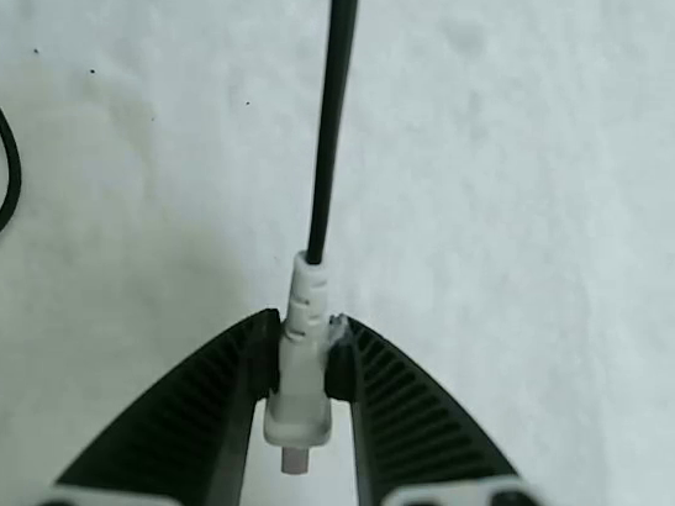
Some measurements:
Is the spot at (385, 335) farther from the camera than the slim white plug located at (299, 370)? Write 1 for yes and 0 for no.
1

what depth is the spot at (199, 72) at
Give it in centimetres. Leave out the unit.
18.7

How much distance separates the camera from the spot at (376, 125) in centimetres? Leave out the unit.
18.3

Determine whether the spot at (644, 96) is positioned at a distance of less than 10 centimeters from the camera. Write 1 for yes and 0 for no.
0

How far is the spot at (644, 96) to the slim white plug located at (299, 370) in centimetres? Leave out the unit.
14.1

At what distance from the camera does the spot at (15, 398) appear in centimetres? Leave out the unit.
18.5

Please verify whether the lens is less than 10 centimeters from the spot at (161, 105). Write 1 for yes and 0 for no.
0

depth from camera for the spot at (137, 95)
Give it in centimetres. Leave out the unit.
18.8

